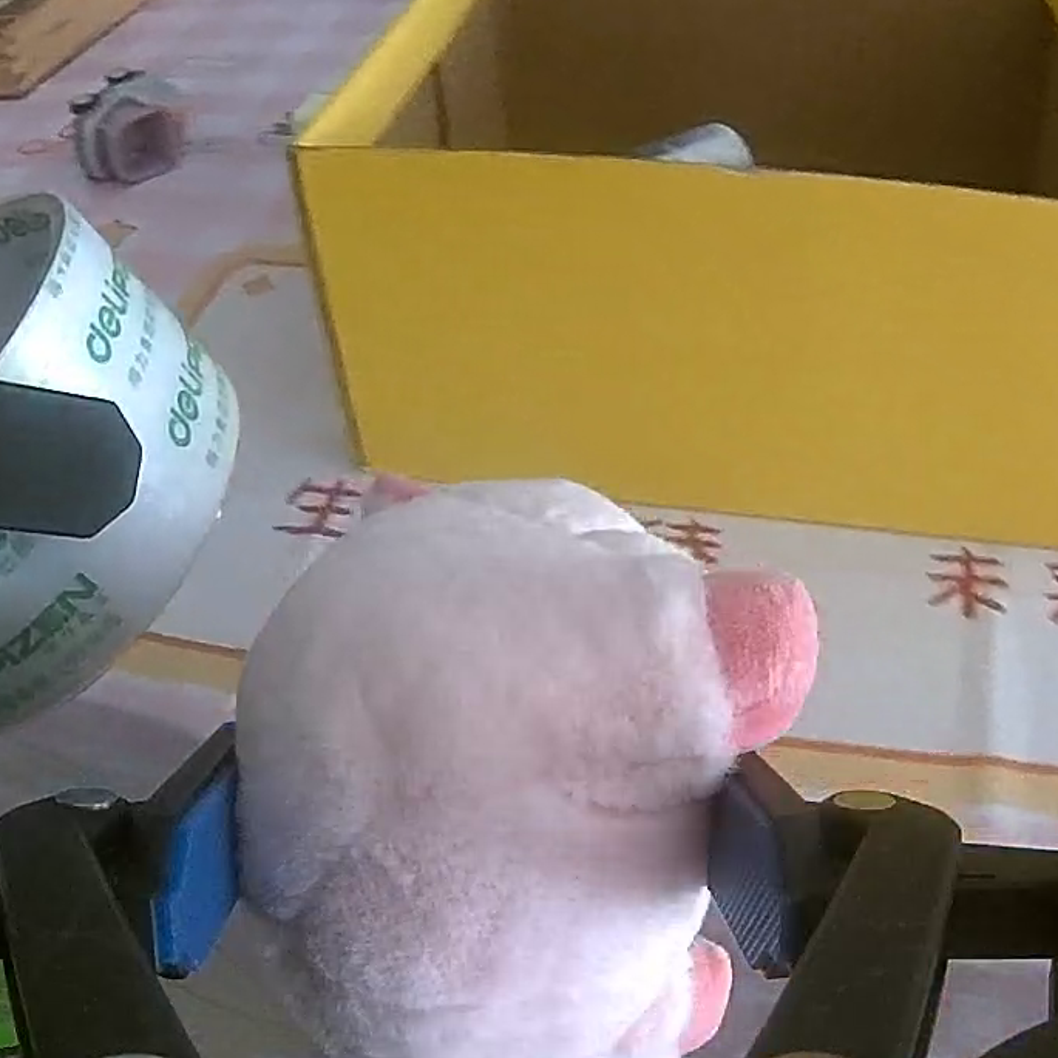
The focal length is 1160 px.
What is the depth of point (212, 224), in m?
0.50
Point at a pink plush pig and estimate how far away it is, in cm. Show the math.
Location: (508, 760)
Opposite edges: (237, 767), (723, 780)
Size in the image = √((723 - 237)² + (780 - 767)²) = 486 px
Physical size ≈ 5.1 cm
Distance = focal length × physical size / size in the image = 1160 × 5.1 / 486 = 12.2 cm
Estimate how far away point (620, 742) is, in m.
0.11
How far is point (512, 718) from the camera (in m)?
0.11
